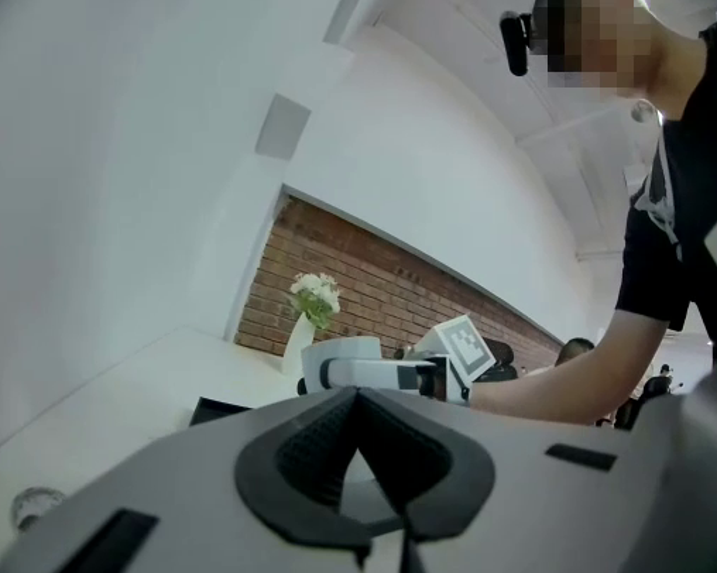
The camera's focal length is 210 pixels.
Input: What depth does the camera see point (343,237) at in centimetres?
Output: 101.8 cm
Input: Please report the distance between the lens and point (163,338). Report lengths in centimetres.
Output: 46.4 cm
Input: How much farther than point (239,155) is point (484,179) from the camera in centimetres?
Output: 69.7 cm
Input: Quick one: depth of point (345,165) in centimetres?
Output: 87.5 cm
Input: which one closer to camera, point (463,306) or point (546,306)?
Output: point (463,306)
